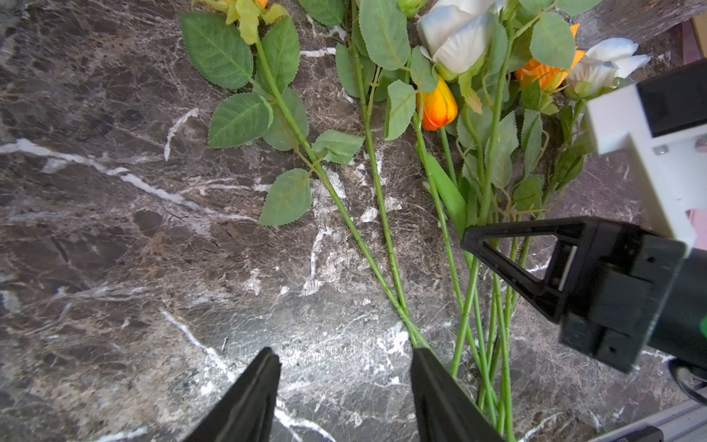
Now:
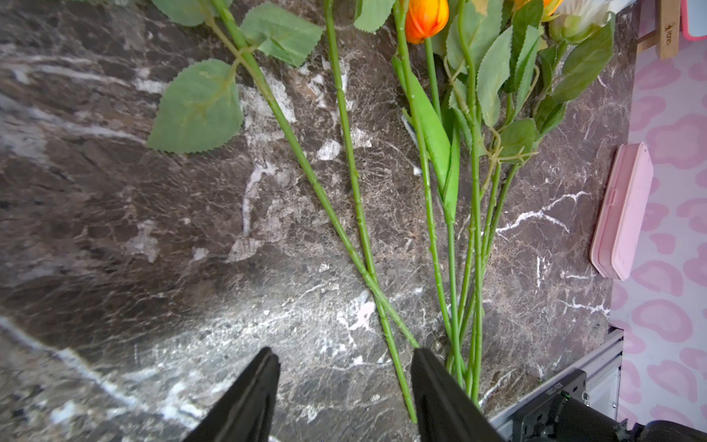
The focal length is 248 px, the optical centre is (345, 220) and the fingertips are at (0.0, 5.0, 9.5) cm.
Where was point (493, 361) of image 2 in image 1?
[533, 400]
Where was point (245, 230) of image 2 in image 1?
[311, 274]
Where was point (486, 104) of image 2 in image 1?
[495, 171]
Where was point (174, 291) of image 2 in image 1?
[268, 315]
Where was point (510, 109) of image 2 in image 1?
[525, 167]
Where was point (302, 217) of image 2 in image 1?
[350, 264]
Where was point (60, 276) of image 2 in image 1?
[211, 302]
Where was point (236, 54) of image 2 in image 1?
[311, 166]
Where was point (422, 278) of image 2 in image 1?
[450, 313]
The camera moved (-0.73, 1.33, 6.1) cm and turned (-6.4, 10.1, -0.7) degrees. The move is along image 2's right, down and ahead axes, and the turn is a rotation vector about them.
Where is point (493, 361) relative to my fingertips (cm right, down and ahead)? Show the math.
Match in image 1: (533, 400)
Lens distortion: small
Without the rotation = (533, 400) rotated by (6.4, -10.1, 0.7) degrees = (461, 347)
Parallax in x = 461 - 493 = -32 px
Pixels from centre = 461 - 345 = 116 px
Depth = (focal length * move right - pixels from centre * move ahead) / parallax = (248 * (-0.73) - 116 * 6.1) / (-32) = (-181.04 - 707.6) / (-32) = -888.64 / (-32) = 27.8 cm
Right of the camera ~ 16.7 cm
Down from the camera ~ 14.8 cm
From the fingertips = (right, down, depth) - fingertips = (16.7, 14.8, 27.8) - (0.0, 5.0, 9.5) = (16.7, 9.8, 18.3) cm
Between the fingers? no
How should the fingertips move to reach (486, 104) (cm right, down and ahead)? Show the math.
Match in image 1: (495, 171)
Lens distortion: small
Without the rotation = (495, 171) rotated by (6.4, -10.1, 0.7) degrees = (444, 148)
Parallax in y = 148 - 104 = 44 px
Pixels from centre = 148 - 220 = -72 px
Depth = (focal length * move down - pixels from centre * move ahead) / parallax = (248 * 1.33 - (-72) * 6.1) / 44 = (329.84 - (-439.2)) / 44 = 769.04 / 44 = 17.5 cm
Right of the camera ~ 10.0 cm
Down from the camera ~ -7.7 cm
From the fingertips = (right, down, depth) - fingertips = (10.0, -7.7, 17.5) - (0.0, 5.0, 9.5) = (10.0, -12.7, 8.0) cm
Between the fingers? no
